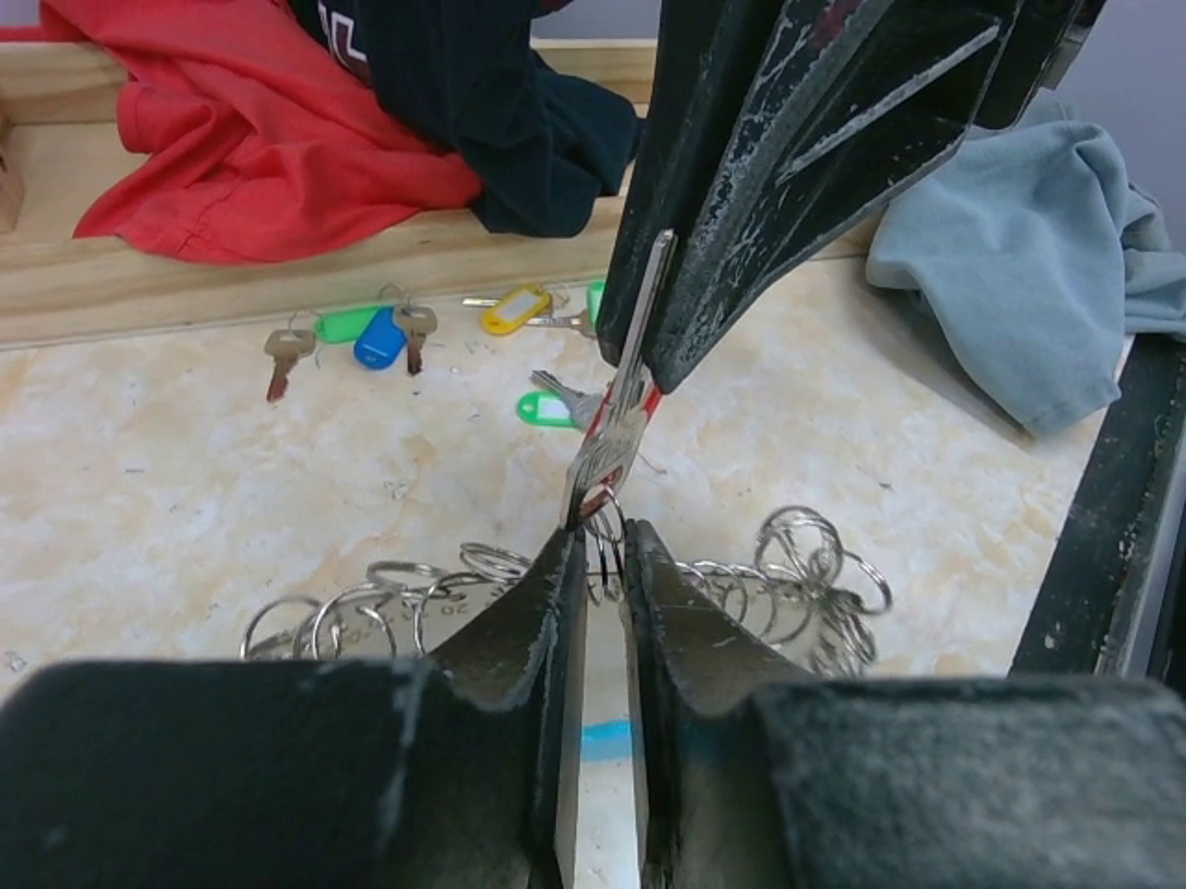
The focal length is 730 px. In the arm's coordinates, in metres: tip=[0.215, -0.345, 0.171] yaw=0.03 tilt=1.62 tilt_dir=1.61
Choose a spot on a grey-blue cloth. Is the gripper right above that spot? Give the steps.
Grey-blue cloth: pixel (1031, 249)
Where the gripper would land: (607, 538)
Offset right in the image ≈ 0.259 m
Offset up in the image ≈ 0.292 m
Image right, in the arm's axes = (cos(yaw), sin(yaw)) = (cos(0.03), sin(0.03)) = (1.000, 0.030)
Image up, in the arm's axes = (-sin(yaw), cos(yaw)) = (-0.030, 1.000)
Move = offset right × image right + offset up × image up = 0.259 × (1.000, 0.030) + 0.292 × (-0.030, 1.000) = (0.250, 0.300) m
Target = tip + move = (0.215, -0.345) + (0.250, 0.300) = (0.465, -0.045) m
Distance to move = √(0.250² + 0.300²) = 0.391 m
Lined up (within 0.02 m)? 0.391 ≥ 0.02, so no
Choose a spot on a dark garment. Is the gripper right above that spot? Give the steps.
Dark garment: pixel (545, 137)
Where the gripper would land: (607, 538)
Offset right in the image ≈ -0.028 m
Offset up in the image ≈ 0.236 m
Image right, in the arm's axes = (cos(yaw), sin(yaw)) = (cos(0.03), sin(0.03)) = (1.000, 0.030)
Image up, in the arm's axes = (-sin(yaw), cos(yaw)) = (-0.030, 1.000)
Move = offset right × image right + offset up × image up = -0.028 × (1.000, 0.030) + 0.236 × (-0.030, 1.000) = (-0.035, 0.235) m
Target = tip + move = (0.215, -0.345) + (-0.035, 0.235) = (0.180, -0.110) m
Distance to move = √((-0.035)² + 0.235²) = 0.238 m
Lined up (within 0.02 m)? 0.238 ≥ 0.02, so no
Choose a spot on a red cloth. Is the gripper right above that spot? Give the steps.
Red cloth: pixel (278, 162)
Where the gripper would land: (607, 538)
Offset right in the image ≈ -0.160 m
Offset up in the image ≈ 0.256 m
Image right, in the arm's axes = (cos(yaw), sin(yaw)) = (cos(0.03), sin(0.03)) = (1.000, 0.030)
Image up, in the arm's axes = (-sin(yaw), cos(yaw)) = (-0.030, 1.000)
Move = offset right × image right + offset up × image up = -0.160 × (1.000, 0.030) + 0.256 × (-0.030, 1.000) = (-0.168, 0.251) m
Target = tip + move = (0.215, -0.345) + (-0.168, 0.251) = (0.047, -0.094) m
Distance to move = √((-0.168)² + 0.251²) = 0.302 m
Lined up (within 0.02 m)? 0.302 ≥ 0.02, so no
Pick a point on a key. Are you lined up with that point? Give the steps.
Key: pixel (414, 319)
Where the gripper would land: (607, 538)
Offset right in the image ≈ -0.099 m
Offset up in the image ≈ 0.241 m
Image right, in the arm's axes = (cos(yaw), sin(yaw)) = (cos(0.03), sin(0.03)) = (1.000, 0.030)
Image up, in the arm's axes = (-sin(yaw), cos(yaw)) = (-0.030, 1.000)
Move = offset right × image right + offset up × image up = -0.099 × (1.000, 0.030) + 0.241 × (-0.030, 1.000) = (-0.106, 0.238) m
Target = tip + move = (0.215, -0.345) + (-0.106, 0.238) = (0.109, -0.107) m
Distance to move = √((-0.106)² + 0.238²) = 0.261 m
Lined up (within 0.02 m)? 0.261 ≥ 0.02, so no
